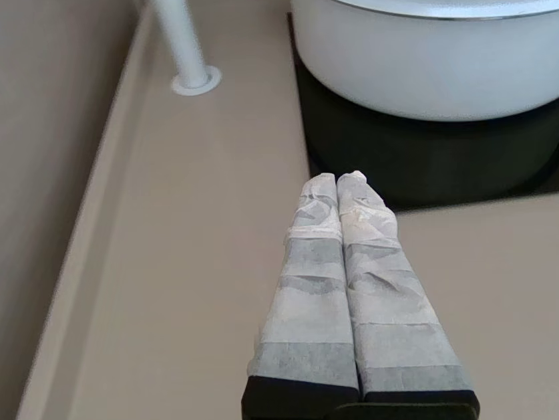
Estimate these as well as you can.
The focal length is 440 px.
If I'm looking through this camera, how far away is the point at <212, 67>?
Approx. 521 millimetres
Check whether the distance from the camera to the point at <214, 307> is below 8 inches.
Nope
